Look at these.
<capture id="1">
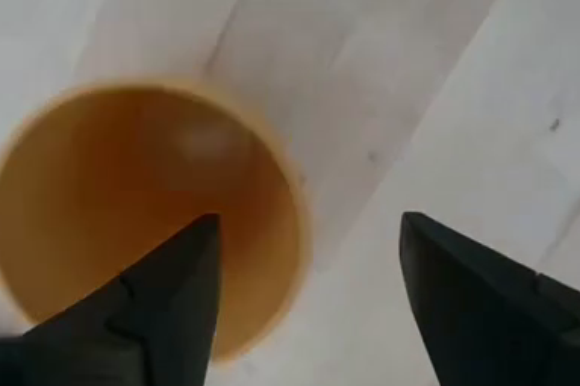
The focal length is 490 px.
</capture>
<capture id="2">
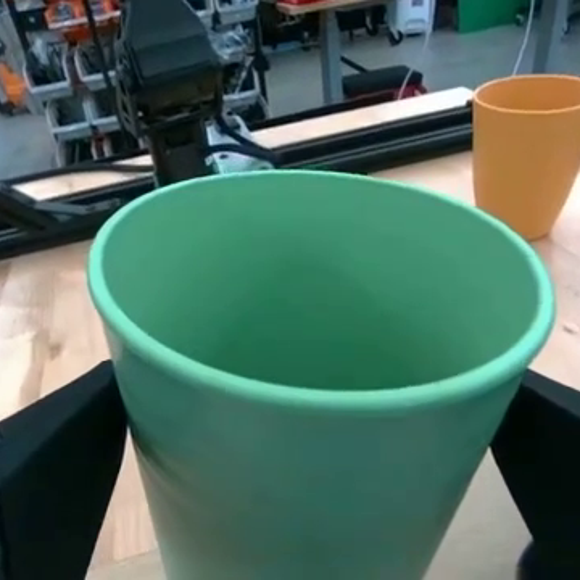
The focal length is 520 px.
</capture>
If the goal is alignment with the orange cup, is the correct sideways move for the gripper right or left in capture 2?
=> right
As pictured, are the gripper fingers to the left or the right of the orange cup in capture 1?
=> right
